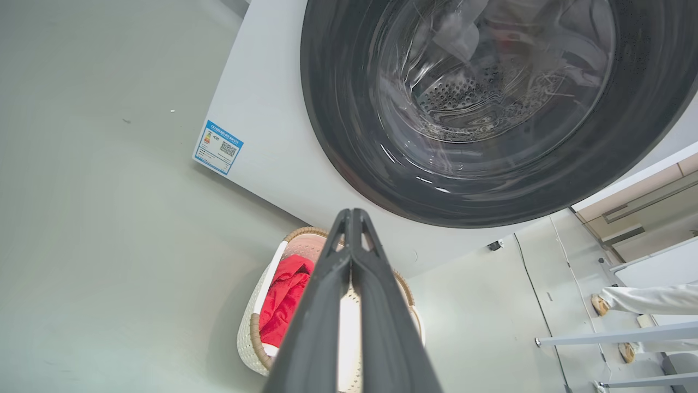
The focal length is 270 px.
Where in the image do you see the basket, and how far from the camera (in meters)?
(251,338), 0.348 meters

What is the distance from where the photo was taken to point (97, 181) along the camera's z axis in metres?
0.423

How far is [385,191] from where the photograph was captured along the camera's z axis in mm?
456

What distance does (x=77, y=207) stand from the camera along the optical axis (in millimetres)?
389

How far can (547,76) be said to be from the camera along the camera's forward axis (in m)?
0.364

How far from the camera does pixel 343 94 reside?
0.364m

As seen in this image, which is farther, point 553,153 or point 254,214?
point 254,214

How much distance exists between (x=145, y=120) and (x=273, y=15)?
15.37 inches

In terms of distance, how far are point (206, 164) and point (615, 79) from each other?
2.150 feet

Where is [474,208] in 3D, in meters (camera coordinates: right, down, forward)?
(0.217, 0.001, 0.466)

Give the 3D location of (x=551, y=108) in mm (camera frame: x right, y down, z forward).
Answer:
(299, -150, 386)

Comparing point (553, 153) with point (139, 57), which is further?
point (139, 57)

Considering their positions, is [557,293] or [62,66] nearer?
[62,66]

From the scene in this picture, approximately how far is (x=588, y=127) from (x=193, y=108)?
2.498 feet

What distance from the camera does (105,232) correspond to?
1.302 ft

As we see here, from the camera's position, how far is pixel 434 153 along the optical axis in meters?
0.453

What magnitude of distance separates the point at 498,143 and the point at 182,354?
60.6 cm

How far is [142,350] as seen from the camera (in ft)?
1.176
